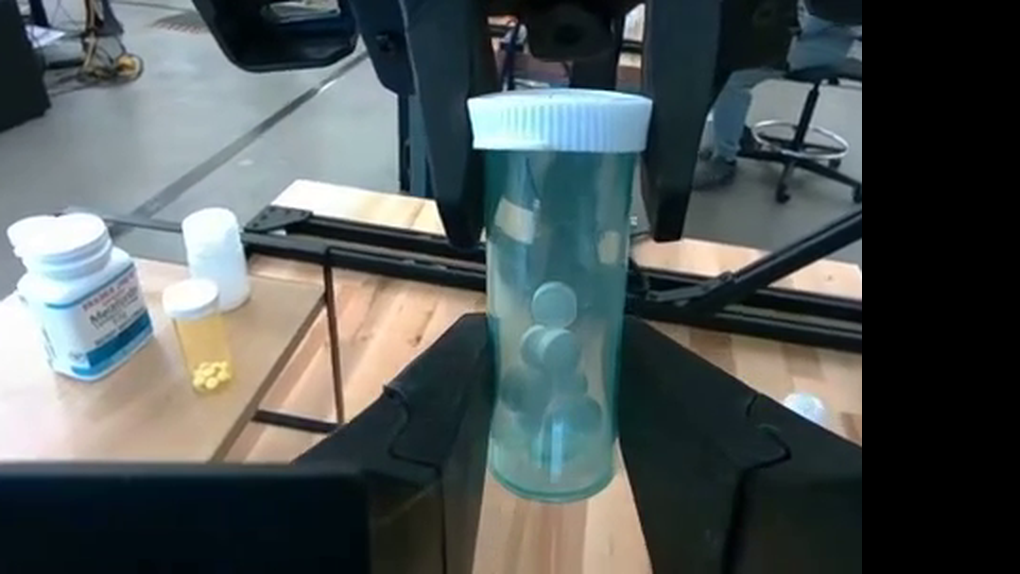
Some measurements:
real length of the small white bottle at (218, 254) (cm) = 7
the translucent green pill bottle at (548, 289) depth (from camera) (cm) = 9
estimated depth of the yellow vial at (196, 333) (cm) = 33
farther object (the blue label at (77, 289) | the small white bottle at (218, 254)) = small white bottle
